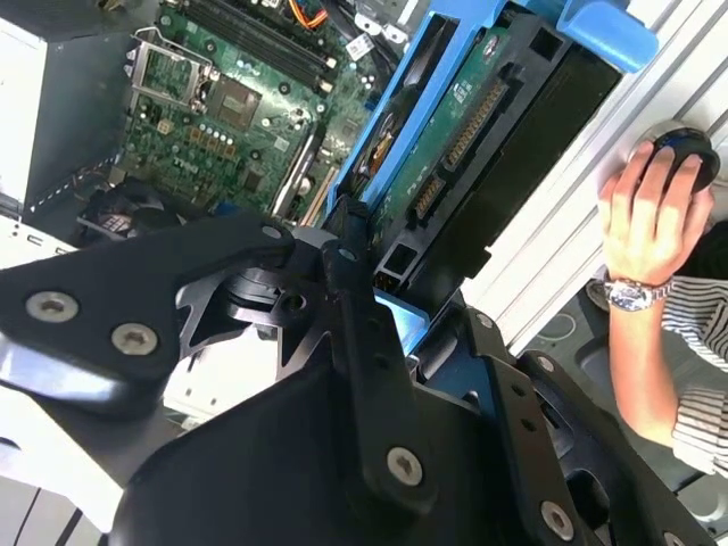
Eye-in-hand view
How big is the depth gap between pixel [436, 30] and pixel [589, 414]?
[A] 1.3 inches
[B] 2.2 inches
B

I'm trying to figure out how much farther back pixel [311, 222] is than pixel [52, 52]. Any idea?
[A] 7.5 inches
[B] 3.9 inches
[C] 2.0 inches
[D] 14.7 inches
A

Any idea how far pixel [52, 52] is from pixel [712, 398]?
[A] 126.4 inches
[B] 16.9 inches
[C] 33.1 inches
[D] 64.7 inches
C

